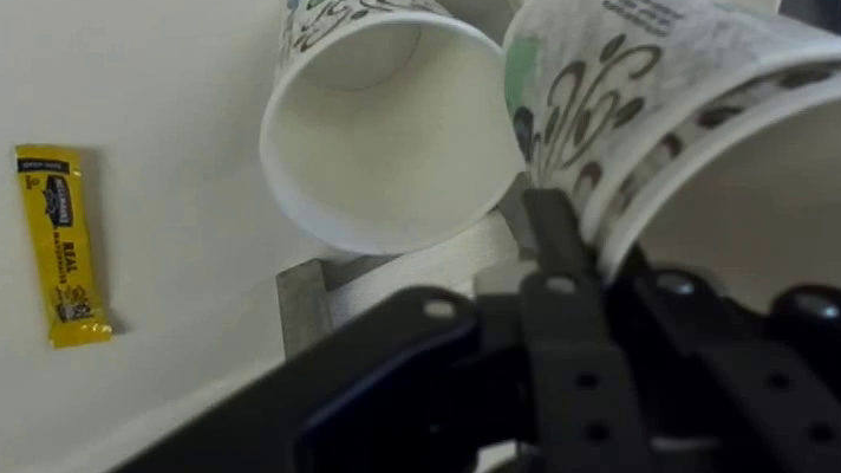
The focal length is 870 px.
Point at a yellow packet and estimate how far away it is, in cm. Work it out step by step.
Location: (62, 245)
Endpoints: (32, 249), (90, 238)
Size in pixels = sqrt((90 - 32)^2 + (249 - 238)^2) = 59 px
Real size ≈ 2.7 cm
Distance from the camera = focal length * real size / size in pixels = 870 * 2.7 / 59 = 39.8 cm
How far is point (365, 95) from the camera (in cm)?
38.6
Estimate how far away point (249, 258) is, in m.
0.420
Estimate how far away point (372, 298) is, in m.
0.402
